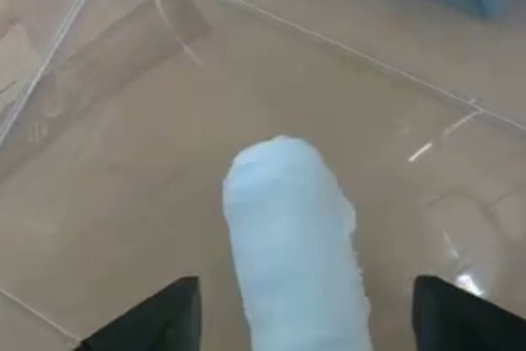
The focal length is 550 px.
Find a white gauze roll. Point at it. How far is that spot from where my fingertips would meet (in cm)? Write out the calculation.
Where the fingertips would meet: at (311, 296), depth ≈ 11.0 cm
White gauze roll: at (287, 210), depth ≈ 13.7 cm
Ahead = object depth - fingertip depth = 13.7 - 11.0 = 2.7 cm
Right of the fingertips ≈ -0.4 cm
Down from the fingertips ≈ -1.7 cm
Distance = √(ahead² + right² + down²) = √(2.7² + (-0.4)² + (-1.7)²) = 3.2 cm
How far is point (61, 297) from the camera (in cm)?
17.3
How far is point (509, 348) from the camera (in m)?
0.074
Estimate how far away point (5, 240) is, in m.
0.178
